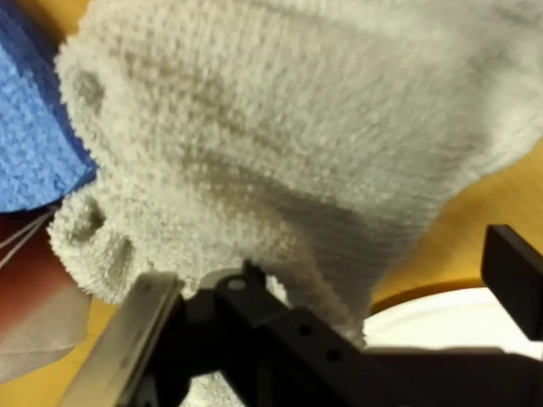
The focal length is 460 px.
For the log: distance between point (289,92) and the crumpled grey-white terry cloth near (306,99)? Reply in plain English.

Close to 0.6 cm.

Tell me which of point (63,377) and point (426,66) sits nearer to the lens. Reply in plain English.

Looks like point (426,66).

How far does the camera sit from the crumpled grey-white terry cloth near (306,99)? Reply in plain English.

Looks like 14.2 cm.

Camera-to-point (459,214) range? Reply in plain English.

Approximately 21.8 cm.

in the picture how much farther away point (289,92) is than point (289,327)
Reply in plain English.

I'd say 4.7 cm.

What's the distance to point (316,365) from the camera position? Reply in plain English.

The depth is 8.2 cm.

